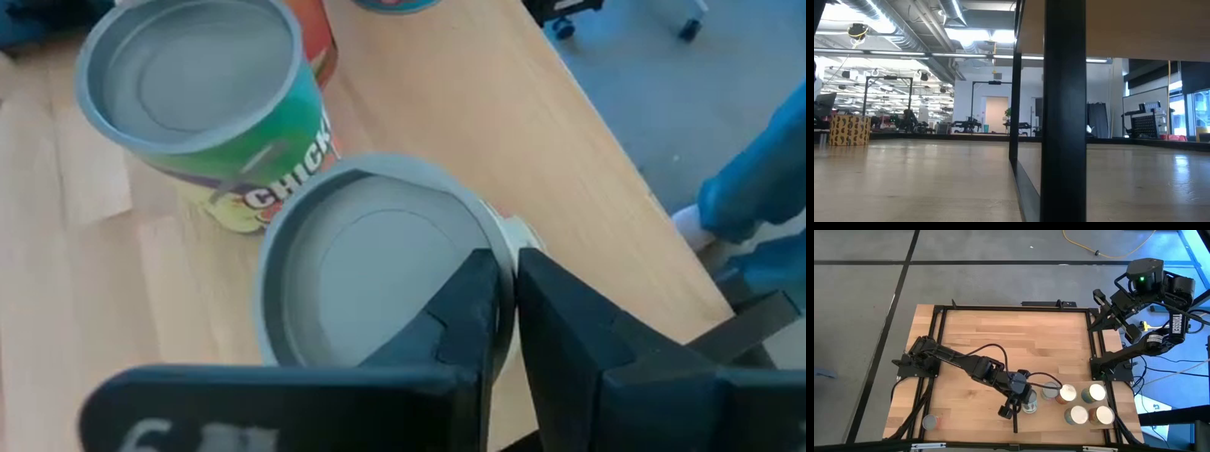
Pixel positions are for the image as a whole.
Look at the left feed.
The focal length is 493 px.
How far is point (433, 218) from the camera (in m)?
0.11
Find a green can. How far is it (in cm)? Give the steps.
Position in the image: (195, 76)
Opposite edges: (154, 167), (281, 1)
Apparent size = sqrt((281 - 154)**2 + (167 - 1)**2) = 209 px
Physical size ~ 6.3 cm
Depth = focal length * physical size / apparent size = 493 * 6.3 / 209 = 14.9 cm
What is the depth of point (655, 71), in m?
1.42
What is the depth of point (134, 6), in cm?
15.3
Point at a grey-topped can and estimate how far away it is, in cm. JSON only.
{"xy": [364, 274], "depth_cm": 11.6}
